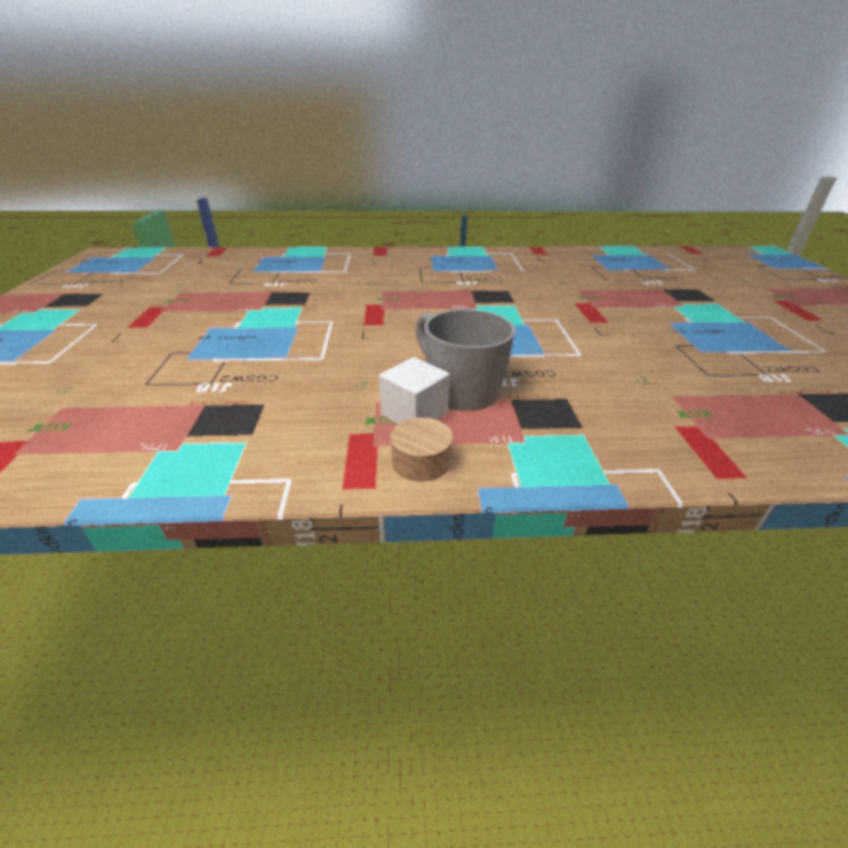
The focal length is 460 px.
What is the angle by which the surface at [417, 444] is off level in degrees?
~0 degrees
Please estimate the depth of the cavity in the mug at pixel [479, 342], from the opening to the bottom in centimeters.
~6.0 cm
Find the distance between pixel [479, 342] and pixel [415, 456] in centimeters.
~15.7 cm
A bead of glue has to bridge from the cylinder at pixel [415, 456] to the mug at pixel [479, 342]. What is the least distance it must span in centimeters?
~4.7 cm
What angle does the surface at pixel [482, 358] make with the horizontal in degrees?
~87 degrees
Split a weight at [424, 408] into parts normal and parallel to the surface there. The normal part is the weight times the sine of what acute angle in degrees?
~0 degrees
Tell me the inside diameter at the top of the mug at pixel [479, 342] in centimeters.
~6.9 cm
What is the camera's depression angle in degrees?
~37 degrees
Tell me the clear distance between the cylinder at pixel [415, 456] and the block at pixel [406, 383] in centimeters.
~1.0 cm
